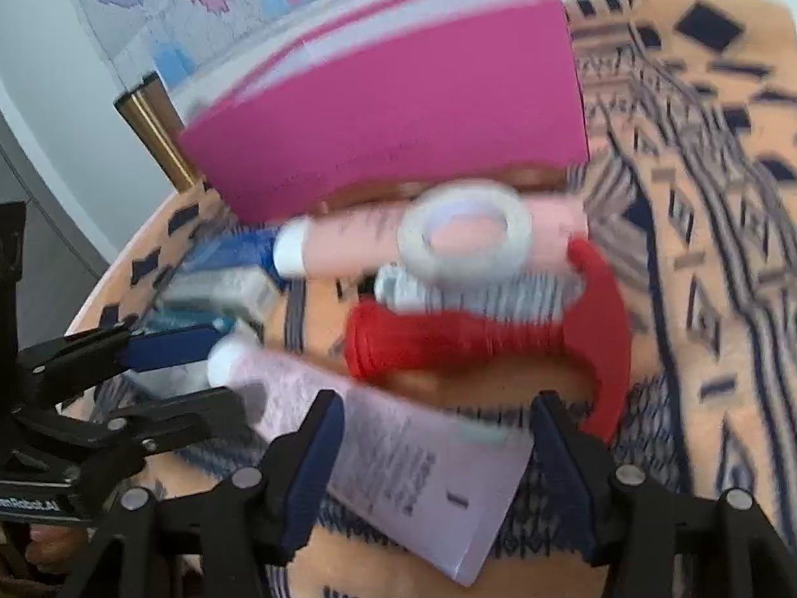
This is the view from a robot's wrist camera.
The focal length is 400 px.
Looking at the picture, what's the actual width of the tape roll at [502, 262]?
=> Best guess: 5.8 cm.
